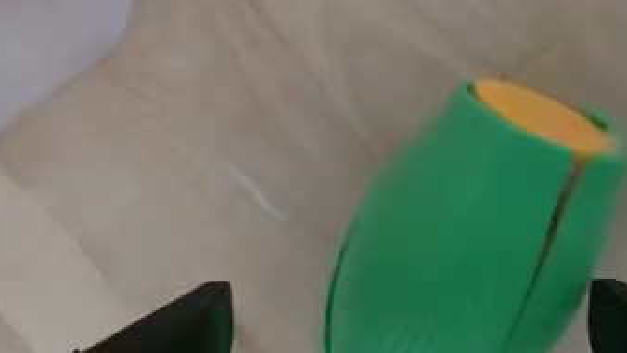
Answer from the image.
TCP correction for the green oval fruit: Right: 1.0 cm / up: 0.7 cm.
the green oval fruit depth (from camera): 10.6 cm.
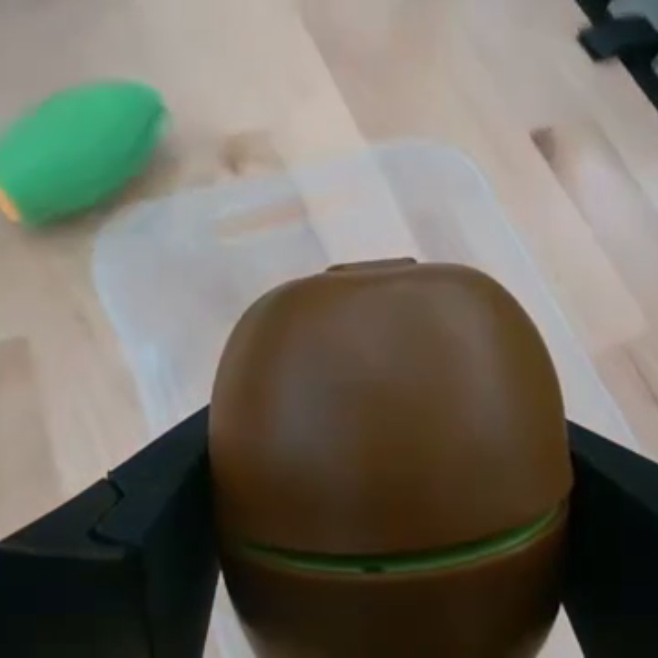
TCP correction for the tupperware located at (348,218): Left: 0.4 cm / up: 1.0 cm.
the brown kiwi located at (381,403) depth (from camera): 6.8 cm.
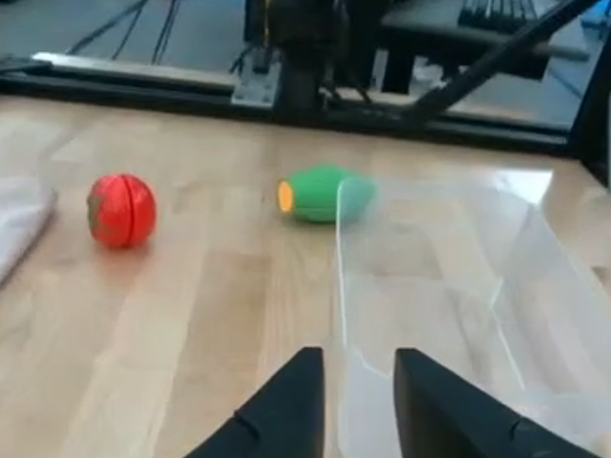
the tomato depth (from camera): 38.8 cm.
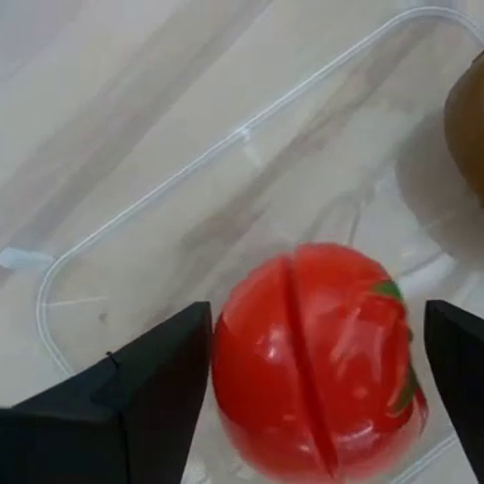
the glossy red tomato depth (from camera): 8.3 cm.
